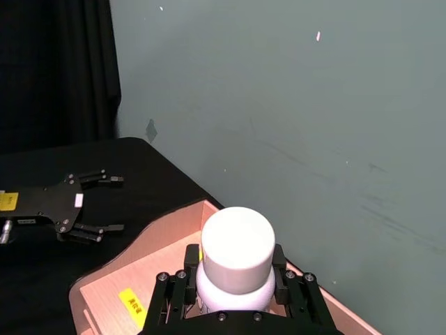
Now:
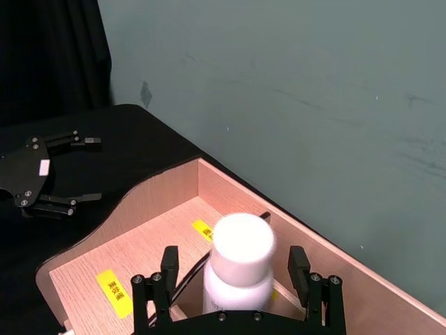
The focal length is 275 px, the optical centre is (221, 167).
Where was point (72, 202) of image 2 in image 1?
[100, 231]
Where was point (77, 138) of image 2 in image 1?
[104, 176]
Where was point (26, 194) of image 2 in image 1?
[64, 222]
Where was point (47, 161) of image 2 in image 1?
[81, 195]
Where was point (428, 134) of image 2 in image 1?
[384, 194]
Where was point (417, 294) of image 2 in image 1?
[378, 325]
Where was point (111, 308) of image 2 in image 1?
[131, 320]
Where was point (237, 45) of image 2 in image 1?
[239, 104]
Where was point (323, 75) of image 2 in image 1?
[307, 139]
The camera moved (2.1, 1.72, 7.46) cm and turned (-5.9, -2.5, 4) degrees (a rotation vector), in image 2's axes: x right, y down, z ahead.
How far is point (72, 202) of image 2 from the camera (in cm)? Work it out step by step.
Same point in image 1: (100, 231)
Lens distortion: small
Without the rotation = (100, 231) rotated by (5.9, 2.5, -4) degrees = (120, 208)
Disparity in x = 120 − 72 = 48 px
Pixels from centre = 120 − 221 = -101 px
Depth = (focal length × move right − pixels from centre × move ahead) / disparity = (275 × 2.1 − (-101) × 7.46) / 48 = (577.5 − (-753.46)) / 48 = 1330.96 / 48 = 27.7 cm
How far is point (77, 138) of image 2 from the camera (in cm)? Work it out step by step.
Same point in image 1: (104, 176)
Lens distortion: small
Without the rotation = (104, 176) rotated by (5.9, 2.5, -4) degrees = (118, 155)
Disparity in x = 118 − 77 = 41 px
Pixels from centre = 118 − 221 = -103 px
Depth = (focal length × move right − pixels from centre × move ahead) / disparity = (275 × 2.1 − (-103) × 7.46) / 41 = (577.5 − (-768.38)) / 41 = 1345.88 / 41 = 32.8 cm
